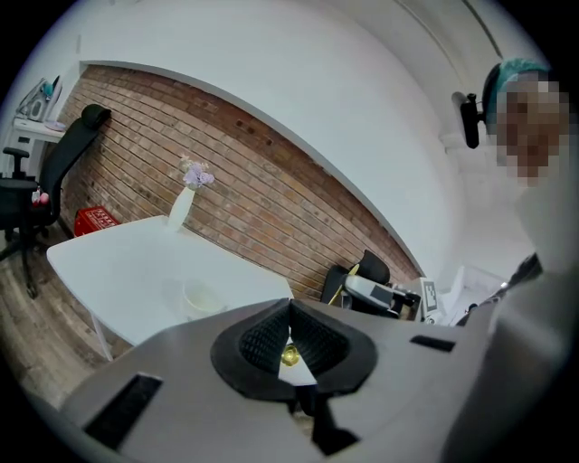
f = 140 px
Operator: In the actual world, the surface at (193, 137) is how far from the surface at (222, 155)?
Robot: Around 0.202 meters.
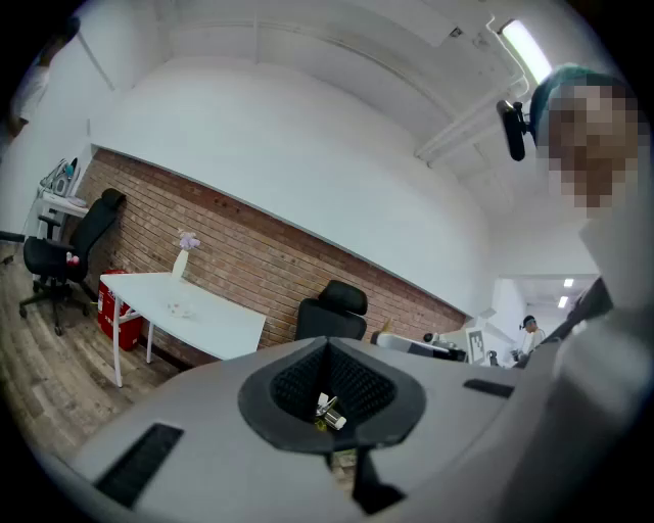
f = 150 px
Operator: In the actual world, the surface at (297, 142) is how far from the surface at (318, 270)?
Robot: Around 1.038 meters.
